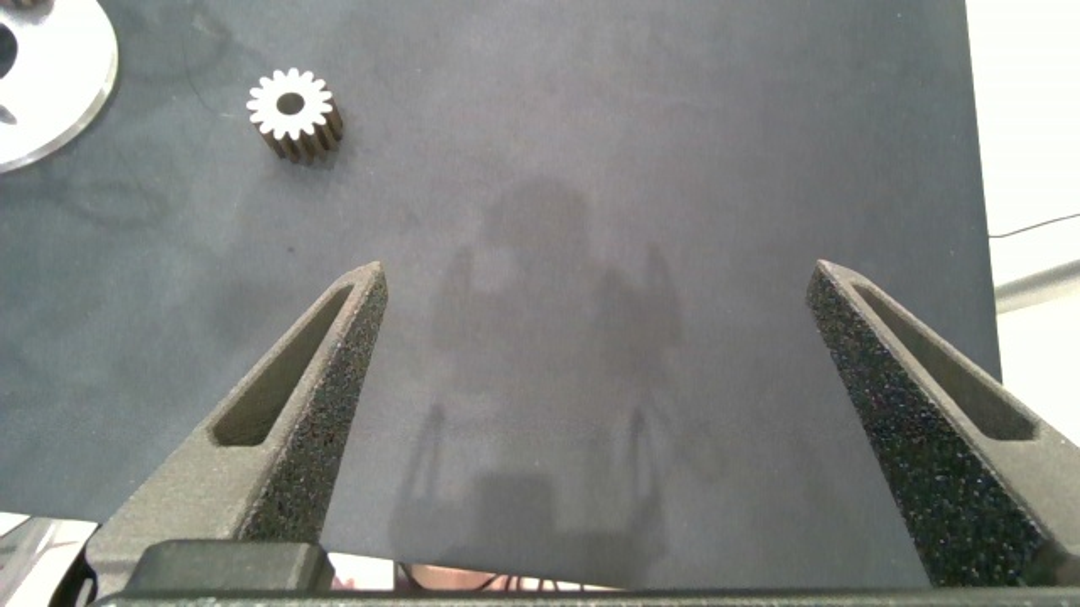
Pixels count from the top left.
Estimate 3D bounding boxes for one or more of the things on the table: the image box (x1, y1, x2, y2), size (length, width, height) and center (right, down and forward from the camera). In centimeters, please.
- small metal gear: [246, 67, 343, 164]; [4.4, 4.0, 2.4]; [-12.9, -9.7, 29.4] cm

